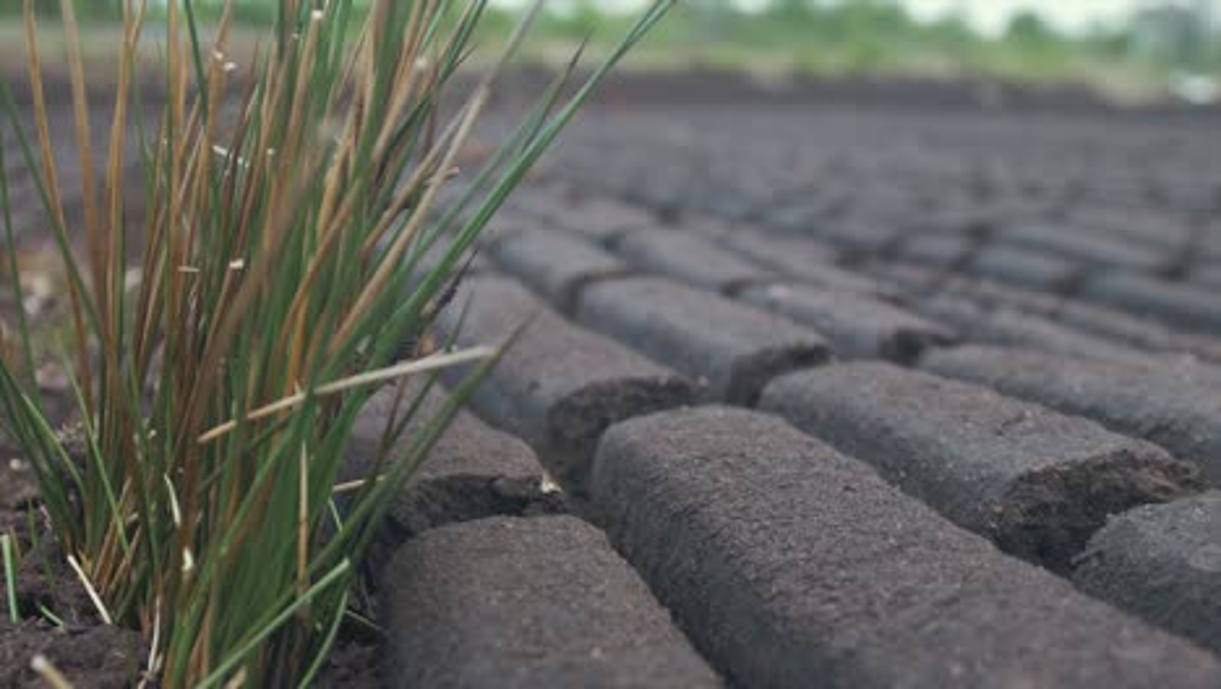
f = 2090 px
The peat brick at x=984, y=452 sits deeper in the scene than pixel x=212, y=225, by 18.4 cm.
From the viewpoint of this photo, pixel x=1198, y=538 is 115.0 cm away.
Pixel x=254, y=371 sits 105.8 cm from the camera.
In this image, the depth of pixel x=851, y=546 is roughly 115.2 cm.
